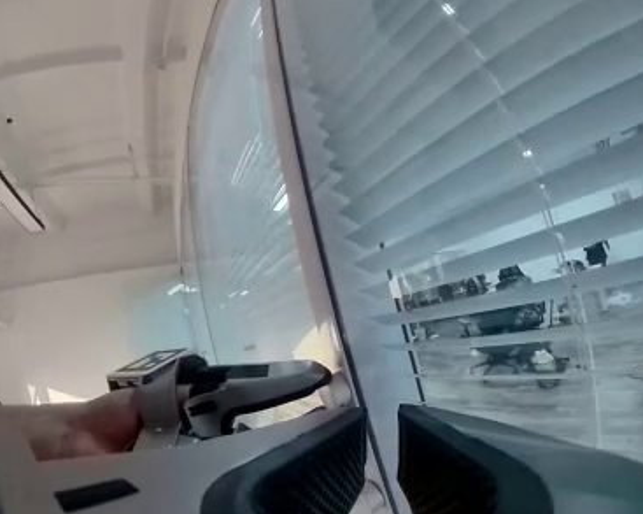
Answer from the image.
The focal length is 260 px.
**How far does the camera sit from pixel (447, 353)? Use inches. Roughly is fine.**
Somewhere near 6in.

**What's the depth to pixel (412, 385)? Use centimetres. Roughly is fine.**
Depth: 19cm.

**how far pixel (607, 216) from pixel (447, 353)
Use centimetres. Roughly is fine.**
Best guess: 13cm.

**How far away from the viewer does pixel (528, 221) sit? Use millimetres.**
The depth is 111mm.

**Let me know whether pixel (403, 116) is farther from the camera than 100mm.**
yep

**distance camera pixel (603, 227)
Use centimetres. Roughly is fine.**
Somewhere near 8cm.

